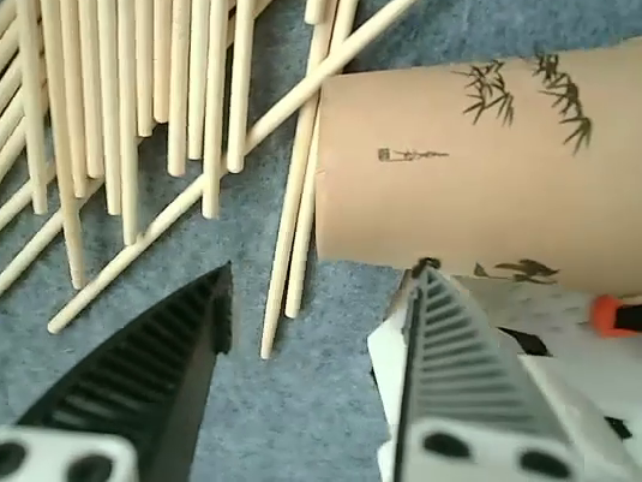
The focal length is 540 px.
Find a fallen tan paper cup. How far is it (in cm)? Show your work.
Position in the image: (462, 171)
Edge pixels: (472, 63), (472, 275)
Apparent size = 275 - 63 = 212 px
Physical size: about 5.8 cm
Depth = focal length * physical size / apparent size = 540 * 5.8 / 212 = 14.8 cm
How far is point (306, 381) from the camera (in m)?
0.234
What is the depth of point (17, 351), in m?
0.234
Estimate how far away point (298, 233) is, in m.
0.200
